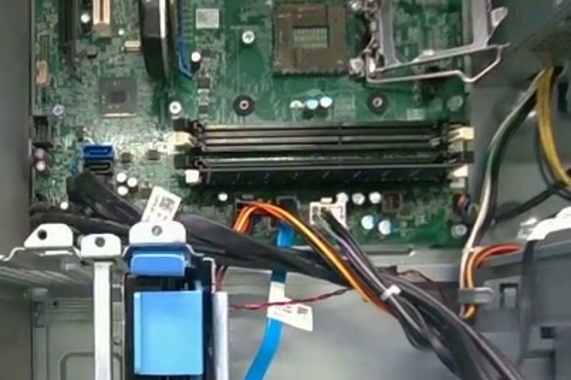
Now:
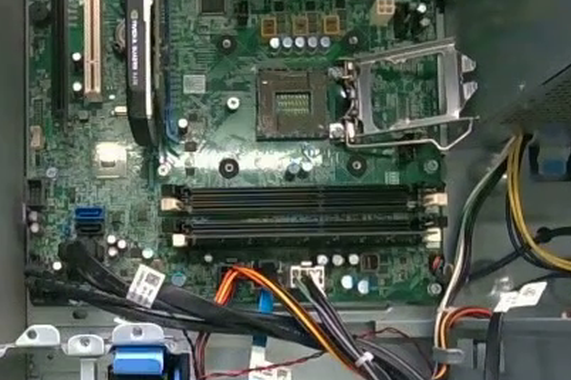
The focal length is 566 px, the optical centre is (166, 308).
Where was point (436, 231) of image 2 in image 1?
[462, 166]
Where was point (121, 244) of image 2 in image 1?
[131, 183]
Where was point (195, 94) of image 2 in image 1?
[208, 28]
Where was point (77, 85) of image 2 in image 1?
[85, 17]
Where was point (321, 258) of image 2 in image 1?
[341, 196]
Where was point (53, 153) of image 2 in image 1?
[60, 91]
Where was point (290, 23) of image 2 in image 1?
out of view
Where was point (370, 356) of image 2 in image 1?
[396, 289]
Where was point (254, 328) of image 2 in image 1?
[275, 259]
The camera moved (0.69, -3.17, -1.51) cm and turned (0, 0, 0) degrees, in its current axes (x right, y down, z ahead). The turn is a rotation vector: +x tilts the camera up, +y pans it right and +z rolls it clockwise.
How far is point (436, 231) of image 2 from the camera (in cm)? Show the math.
Same point in image 1: (462, 166)
Lens distortion: small
With the camera's turn undone = (462, 166) rotated by (0, 0, 0) degrees = (462, 166)
Disparity in y = 166 - 231 = -65 px
Pixels from centre = 166 - 308 = -142 px
Depth = (focal length * move down - pixels from centre * move ahead) / disparity = (566 * (-3.17) - (-142) * (-1.51)) / (-65) = (-1794.22 - 214.42) / (-65) = -2008.64 / (-65) = 30.9 cm
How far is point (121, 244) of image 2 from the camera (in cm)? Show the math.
Same point in image 1: (131, 183)
Lens distortion: small
With the camera's turn undone = (131, 183) rotated by (0, 0, 0) degrees = (131, 183)
Disparity in y = 183 - 244 = -61 px
Pixels from centre = 183 - 308 = -125 px
Depth = (focal length * move down - pixels from centre * move ahead) / disparity = (566 * (-3.17) - (-125) * (-1.51)) / (-61) = (-1794.22 - 188.75) / (-61) = -1982.97 / (-61) = 32.5 cm
